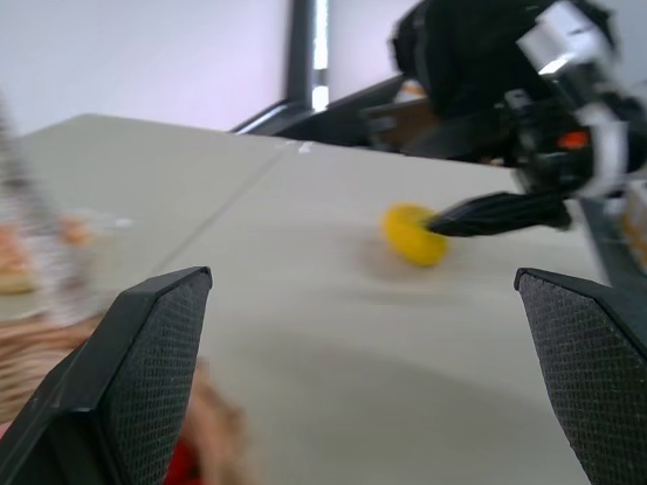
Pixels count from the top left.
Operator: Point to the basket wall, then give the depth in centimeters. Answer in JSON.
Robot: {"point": [7, 367], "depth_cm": 21.4}
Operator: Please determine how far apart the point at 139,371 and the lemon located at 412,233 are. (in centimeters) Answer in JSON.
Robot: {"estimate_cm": 34.7}
